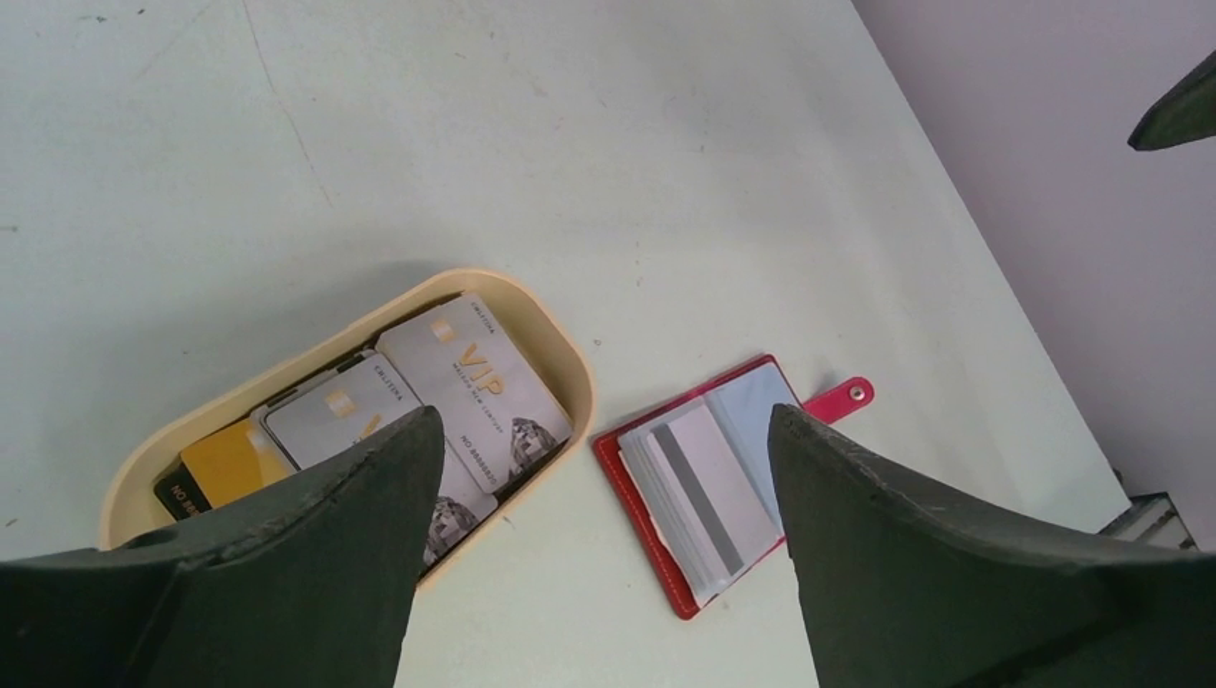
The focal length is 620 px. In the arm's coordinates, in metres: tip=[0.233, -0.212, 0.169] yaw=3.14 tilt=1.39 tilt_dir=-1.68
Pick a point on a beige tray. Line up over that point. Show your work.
Beige tray: at (132, 512)
Going straight down, the gripper lands at: (449, 525)
Error right in the image ≈ -0.108 m
Error up in the image ≈ -0.006 m (as if seen from straight overhead; perspective puts the point's pixel above the landing spot)
Image right, in the arm's axes = (cos(yaw), sin(yaw)) = (cos(3.14), sin(3.14)) = (-1.000, 0.002)
Image up, in the arm's axes = (-sin(yaw), cos(yaw)) = (-0.002, -1.000)
Move = error right · image right + error up · image up = -0.108 · (-1.000, 0.002) + (-0.006) · (-0.002, -1.000) = (0.108, 0.006) m
Goal = tip + move = (0.233, -0.212) + (0.108, 0.006) = (0.341, -0.206) m
Distance to move = √(0.108² + 0.006²) = 0.108 m
Lined up before the move (within 0.02 m)? 0.108 ≥ 0.02, so no
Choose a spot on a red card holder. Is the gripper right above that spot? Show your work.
Red card holder: at (851, 394)
Going straight down, the gripper lands at: (449, 525)
Error right in the image ≈ 0.269 m
Error up in the image ≈ 0.113 m
Image right, in the arm's axes = (cos(yaw), sin(yaw)) = (cos(3.14), sin(3.14)) = (-1.000, 0.002)
Image up, in the arm's axes = (-sin(yaw), cos(yaw)) = (-0.002, -1.000)
Move = error right · image right + error up · image up = 0.269 · (-1.000, 0.002) + 0.113 · (-0.002, -1.000) = (-0.269, -0.112) m
Goal = tip + move = (0.233, -0.212) + (-0.269, -0.112) = (-0.036, -0.324) m
Distance to move = √((-0.269)² + (-0.112)²) = 0.291 m
Lined up (within 0.02 m)? 0.291 ≥ 0.02, so no
